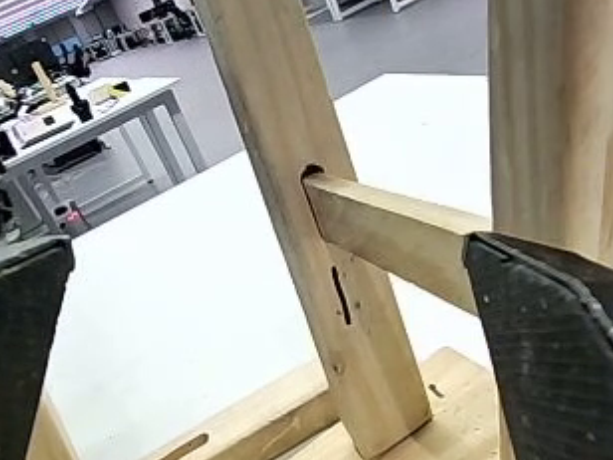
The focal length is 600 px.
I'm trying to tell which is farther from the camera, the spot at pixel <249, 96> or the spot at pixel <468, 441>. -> spot at pixel <468, 441>
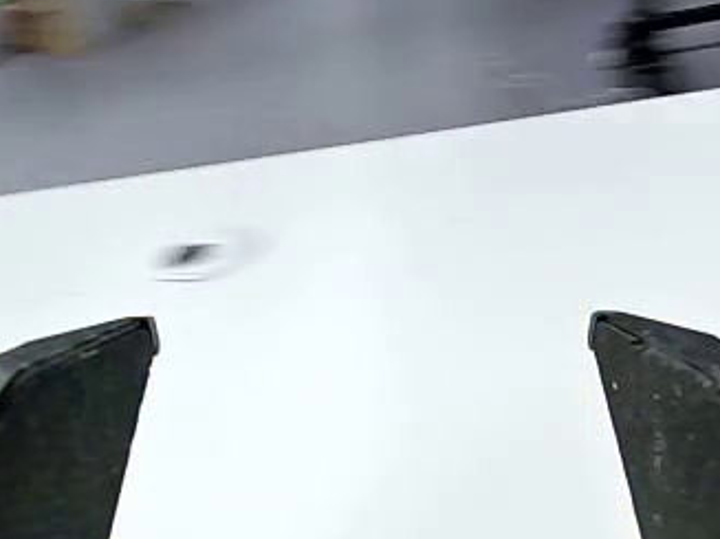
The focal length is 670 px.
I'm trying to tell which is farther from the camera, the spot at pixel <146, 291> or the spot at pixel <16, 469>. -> spot at pixel <146, 291>
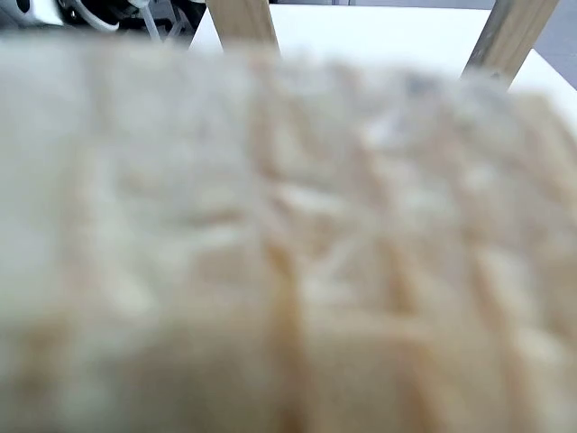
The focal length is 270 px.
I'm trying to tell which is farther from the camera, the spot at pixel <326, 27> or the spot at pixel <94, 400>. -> spot at pixel <326, 27>
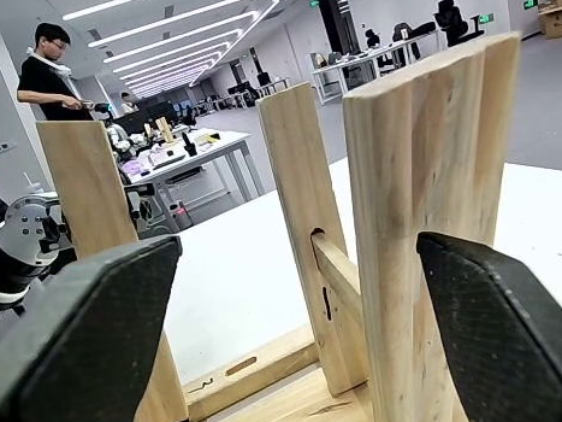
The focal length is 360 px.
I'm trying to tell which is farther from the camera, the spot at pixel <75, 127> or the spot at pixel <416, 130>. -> spot at pixel <75, 127>
